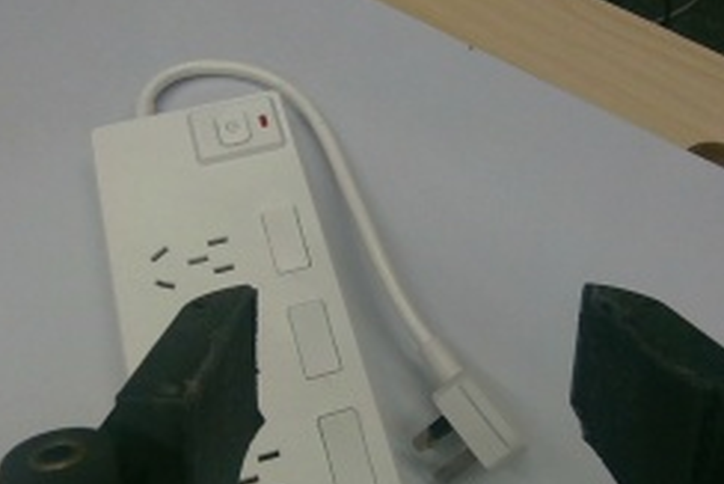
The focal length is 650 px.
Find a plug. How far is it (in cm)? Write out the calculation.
Pixel: (470, 420)
Edge pixels: (437, 409), (486, 468)
Apparent size = sqrt((486 - 437)**2 + (468 - 409)**2) = 77 px
True size ~ 2.6 cm
Depth = focal length * true size / apparent size = 650 * 2.6 / 77 = 21.9 cm
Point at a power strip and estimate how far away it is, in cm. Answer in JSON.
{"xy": [209, 209], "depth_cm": 26.4}
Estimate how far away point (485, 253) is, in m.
0.288
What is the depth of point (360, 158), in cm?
30.7
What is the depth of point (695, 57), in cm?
36.5
